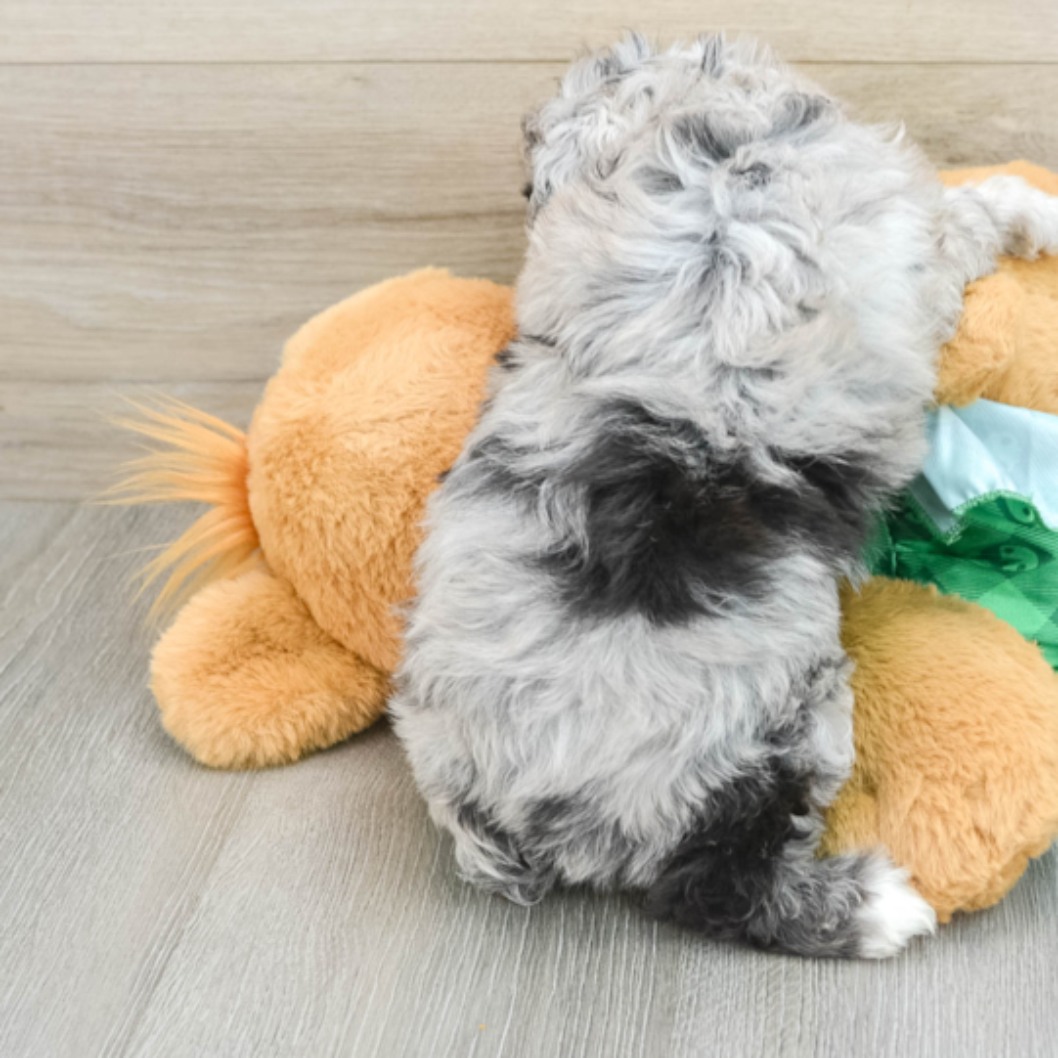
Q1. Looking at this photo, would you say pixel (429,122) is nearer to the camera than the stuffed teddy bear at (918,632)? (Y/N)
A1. N

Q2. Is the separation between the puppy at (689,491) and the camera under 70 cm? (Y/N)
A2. Y

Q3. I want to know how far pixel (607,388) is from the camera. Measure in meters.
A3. About 0.533 m.

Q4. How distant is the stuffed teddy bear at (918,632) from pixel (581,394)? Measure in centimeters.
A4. 13.9 cm

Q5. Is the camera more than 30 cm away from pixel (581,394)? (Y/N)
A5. Y

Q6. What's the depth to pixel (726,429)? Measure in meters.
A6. It's roughly 0.530 m from the lens.

